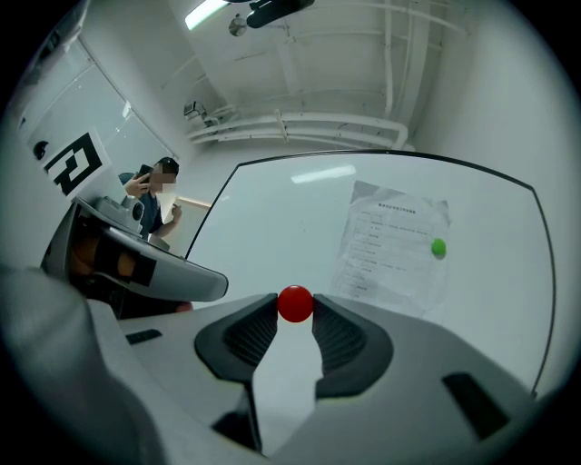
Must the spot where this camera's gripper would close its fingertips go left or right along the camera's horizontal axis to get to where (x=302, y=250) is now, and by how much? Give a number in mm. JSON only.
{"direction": "right", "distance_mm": 27}

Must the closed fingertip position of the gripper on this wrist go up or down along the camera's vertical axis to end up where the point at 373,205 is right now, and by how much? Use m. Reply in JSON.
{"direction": "up", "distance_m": 0.102}

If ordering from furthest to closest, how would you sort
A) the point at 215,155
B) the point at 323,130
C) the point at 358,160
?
the point at 215,155 → the point at 323,130 → the point at 358,160

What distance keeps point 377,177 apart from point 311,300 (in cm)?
31.5

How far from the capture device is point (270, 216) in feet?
1.220

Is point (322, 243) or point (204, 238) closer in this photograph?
point (322, 243)

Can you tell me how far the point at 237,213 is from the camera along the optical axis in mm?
438

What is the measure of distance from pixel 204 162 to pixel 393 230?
3.033 meters

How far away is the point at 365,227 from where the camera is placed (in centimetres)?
24.7

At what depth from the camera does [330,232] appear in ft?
0.921

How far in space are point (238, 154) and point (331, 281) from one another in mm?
2305

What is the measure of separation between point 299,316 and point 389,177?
1.121 feet

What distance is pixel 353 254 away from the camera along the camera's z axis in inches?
9.43

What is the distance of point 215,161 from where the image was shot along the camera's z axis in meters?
2.067

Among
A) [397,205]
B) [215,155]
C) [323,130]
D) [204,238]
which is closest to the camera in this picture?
[397,205]

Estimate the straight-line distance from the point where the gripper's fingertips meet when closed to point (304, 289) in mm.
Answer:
23

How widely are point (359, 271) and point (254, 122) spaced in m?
2.008

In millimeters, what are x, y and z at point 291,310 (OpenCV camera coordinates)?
(-1, 73, 114)

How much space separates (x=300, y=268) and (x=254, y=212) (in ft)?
0.745

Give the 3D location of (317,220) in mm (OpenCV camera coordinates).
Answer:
(54, -22, 307)

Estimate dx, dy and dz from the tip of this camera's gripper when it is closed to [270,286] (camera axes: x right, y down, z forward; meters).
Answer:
(-0.041, 0.069, 0.175)

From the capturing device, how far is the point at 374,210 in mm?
249

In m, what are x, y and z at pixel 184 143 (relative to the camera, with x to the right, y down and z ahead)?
(-2.113, -1.676, 1.986)

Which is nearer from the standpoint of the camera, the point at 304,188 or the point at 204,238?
the point at 304,188

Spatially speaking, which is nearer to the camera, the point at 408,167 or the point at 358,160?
the point at 408,167

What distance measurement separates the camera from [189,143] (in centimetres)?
205.9

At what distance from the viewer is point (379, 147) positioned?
4.059 ft
